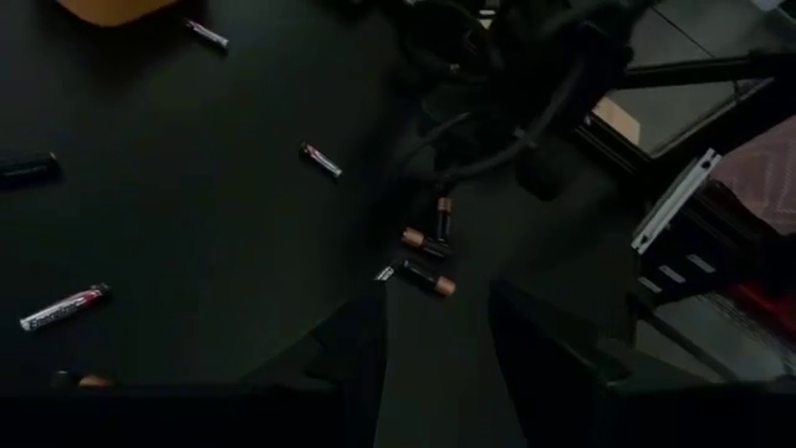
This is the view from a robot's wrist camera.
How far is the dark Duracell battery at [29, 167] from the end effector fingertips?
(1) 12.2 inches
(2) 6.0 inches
(1) 12.2 inches
